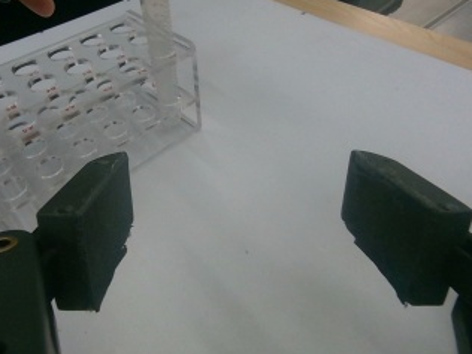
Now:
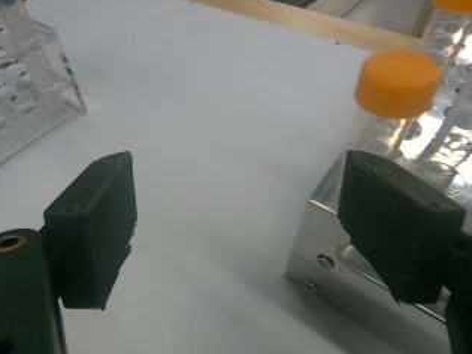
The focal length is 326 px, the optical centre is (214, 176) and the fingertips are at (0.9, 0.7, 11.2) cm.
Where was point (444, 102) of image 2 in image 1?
out of view
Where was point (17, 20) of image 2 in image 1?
[157, 31]
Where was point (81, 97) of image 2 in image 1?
[200, 115]
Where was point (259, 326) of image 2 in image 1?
out of view
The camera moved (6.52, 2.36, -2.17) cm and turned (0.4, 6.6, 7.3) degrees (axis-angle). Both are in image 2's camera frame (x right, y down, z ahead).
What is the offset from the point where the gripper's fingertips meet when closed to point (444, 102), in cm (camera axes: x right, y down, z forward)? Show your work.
Match in image 1: out of view, so can't triangulate
Depth by eye ~ 16.2 cm
Right of the camera = (x - centre x) * depth / focal length = (444 - 214) * 16.2 / 326 = 11.4 cm
Down from the camera = (y - centre y) * depth / focal length = (102 - 176) * 16.2 / 326 = -3.7 cm
Offset = (right, down, depth) - fingertips = (11.4, -3.7, 16.2) - (0.9, 0.7, 11.2) = (10.5, -4.4, 5.0) cm
Would the fingertips close on that exact spot? no
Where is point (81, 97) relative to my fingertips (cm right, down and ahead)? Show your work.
Match in image 1: (200, 115)
Lens distortion: small
With the camera's turn undone = (200, 115) rotated by (-0.4, -6.6, -7.3) degrees = (155, 121)
Parallax in x = 155 - 81 = 74 px
Pixels from centre = 155 - 214 = -59 px
Depth = (focal length * move right - pixels from centre * move ahead) / parallax = (326 * 6.52 - (-59) * (-2.17)) / 74 = (2125.52 - 128.03) / 74 = 1997.49 / 74 = 27.0 cm
Right of the camera = (x - centre x) * depth / focal length = (81 - 214) * 27.0 / 326 = -11.0 cm
Down from the camera = (y - centre y) * depth / focal length = (97 - 176) * 27.0 / 326 = -6.5 cm
Offset = (right, down, depth) - fingertips = (-11.0, -6.5, 27.0) - (0.9, 0.7, 11.2) = (-11.9, -7.2, 15.8) cm
Would the fingertips close on that exact spot? no
